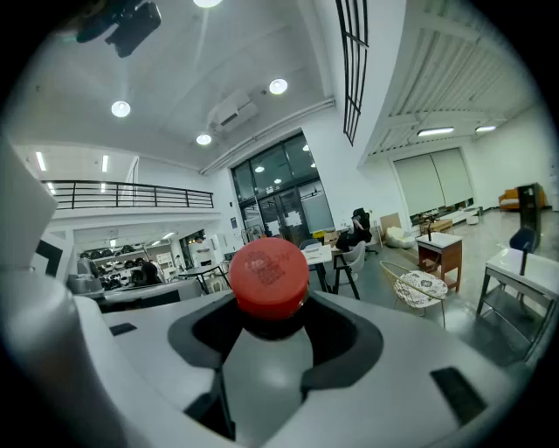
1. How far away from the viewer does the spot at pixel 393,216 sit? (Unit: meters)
3.123 m
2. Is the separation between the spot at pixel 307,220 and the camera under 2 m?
No
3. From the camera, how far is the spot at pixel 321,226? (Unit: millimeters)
4303 mm
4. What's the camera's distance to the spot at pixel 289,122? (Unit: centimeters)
390.2 cm
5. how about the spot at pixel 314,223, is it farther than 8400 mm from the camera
No
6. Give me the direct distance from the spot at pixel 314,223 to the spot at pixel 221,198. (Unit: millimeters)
3991 mm
